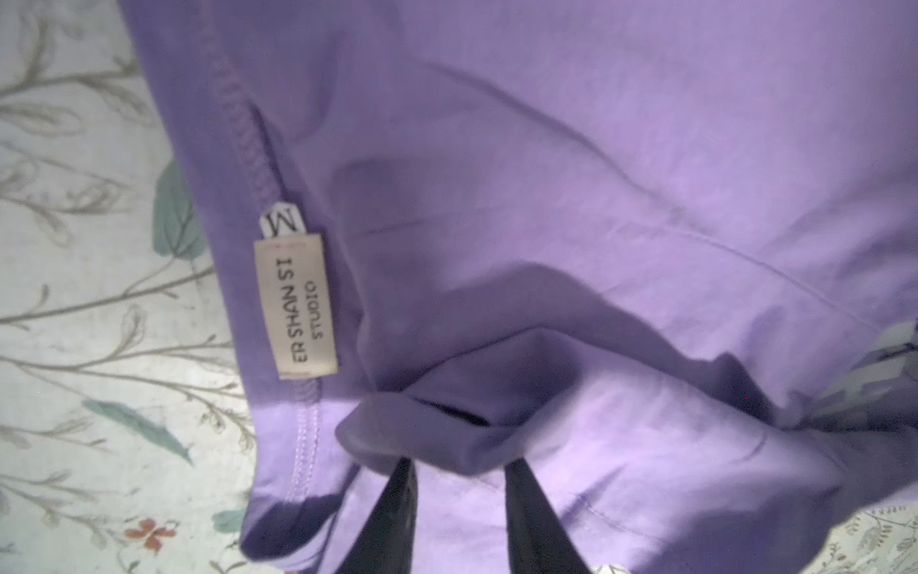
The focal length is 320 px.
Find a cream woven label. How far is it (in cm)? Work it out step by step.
Location: (288, 256)
Opposite edges: (286, 235), (305, 378)
Size in the image = √((305 − 286)² + (378 − 235)²) = 144 px
True size ≈ 4.0 cm
Distance = focal length × true size ÷ size in the image = 320 × 4.0 ÷ 144 = 8.9 cm
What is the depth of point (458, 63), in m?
0.070
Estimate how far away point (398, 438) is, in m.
0.087
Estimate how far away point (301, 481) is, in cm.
11.4
